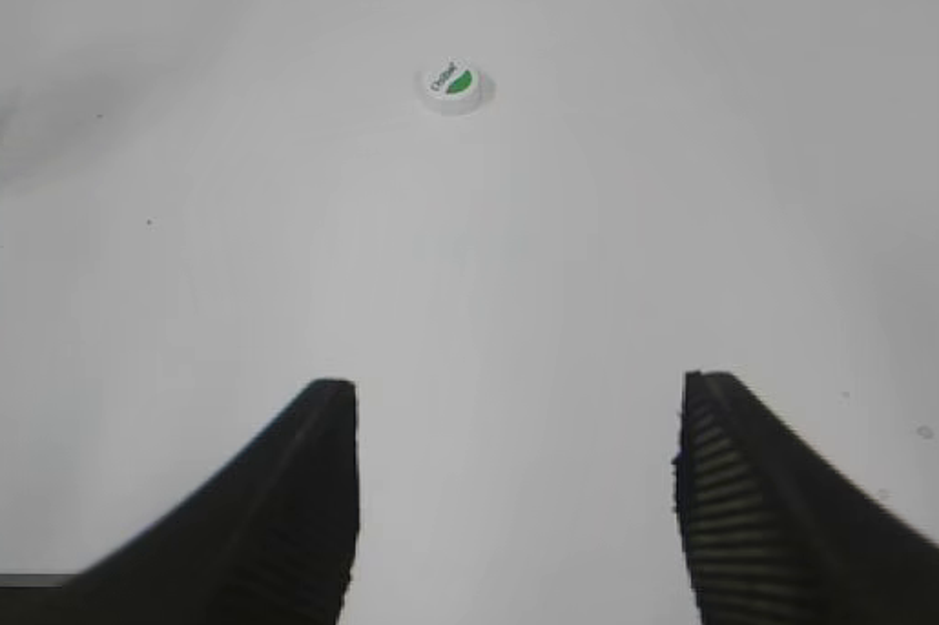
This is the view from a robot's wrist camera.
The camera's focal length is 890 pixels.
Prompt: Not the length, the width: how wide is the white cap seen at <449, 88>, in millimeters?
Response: Roughly 32 millimeters.

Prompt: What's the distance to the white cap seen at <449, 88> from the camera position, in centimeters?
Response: Roughly 47.1 centimeters.

